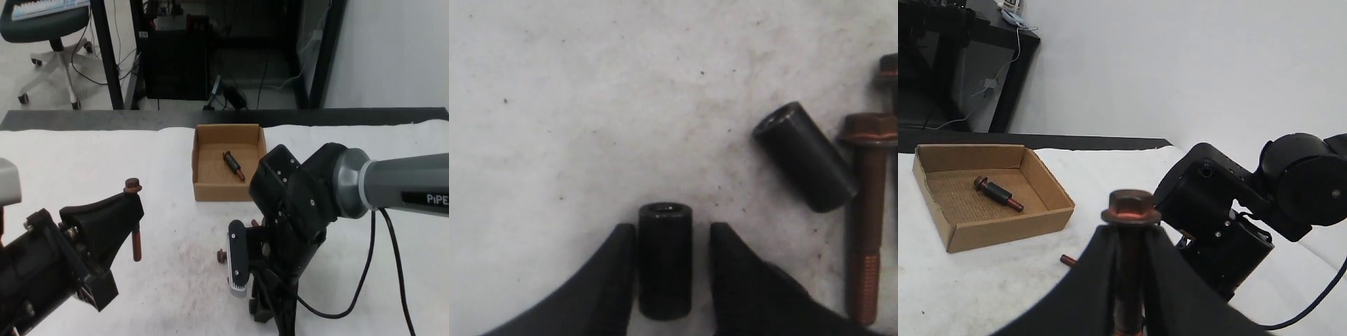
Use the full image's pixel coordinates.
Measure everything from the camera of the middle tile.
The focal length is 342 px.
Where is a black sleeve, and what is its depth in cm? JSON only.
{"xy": [665, 268], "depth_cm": 10.3}
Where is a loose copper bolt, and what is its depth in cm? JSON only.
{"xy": [867, 211], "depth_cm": 11.3}
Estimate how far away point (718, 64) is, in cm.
11.7
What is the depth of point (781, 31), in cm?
11.7
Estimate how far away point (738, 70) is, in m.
0.117
